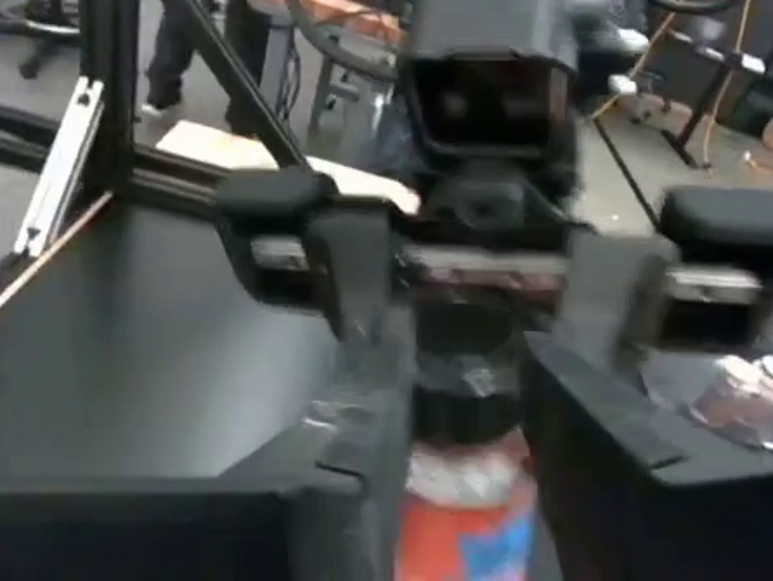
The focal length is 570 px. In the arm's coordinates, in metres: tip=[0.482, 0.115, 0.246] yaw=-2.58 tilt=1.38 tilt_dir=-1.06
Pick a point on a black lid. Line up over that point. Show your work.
Black lid: at (467, 384)
Where the gripper would land: below the image
Offset right in the image: about 0.005 m
Offset up in the image: about 0.014 m
Image right, in the arm's axes = (cos(yaw), sin(yaw)) = (cos(-2.58), sin(-2.58)) = (-0.846, -0.533)
Image up, in the arm's axes = (-sin(yaw), cos(yaw)) = (0.533, -0.846)
Move = offset right * image right + offset up * image up = 0.005 * (-0.846, -0.533) + 0.014 * (0.533, -0.846) = (0.003, -0.015) m
New position = tip + move = (0.482, 0.115) + (0.003, -0.015) = (0.485, 0.100) m
Length of the move = sqrt(0.003^2 + (-0.015)^2) = 0.015 m
Lined up before moving (within 0.02 m)? 0.015 < 0.02, so yes
